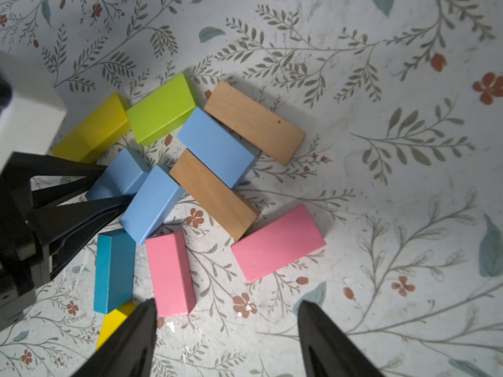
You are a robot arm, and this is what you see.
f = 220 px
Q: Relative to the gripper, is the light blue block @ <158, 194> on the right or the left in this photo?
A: Left.
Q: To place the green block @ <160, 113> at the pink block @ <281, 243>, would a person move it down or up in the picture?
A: Down.
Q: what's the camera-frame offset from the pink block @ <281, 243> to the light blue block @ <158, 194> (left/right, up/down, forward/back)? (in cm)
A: Left: 9.5 centimeters, up: 3.1 centimeters, forward: 2.7 centimeters.
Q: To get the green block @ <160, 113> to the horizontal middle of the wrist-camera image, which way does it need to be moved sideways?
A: Right.
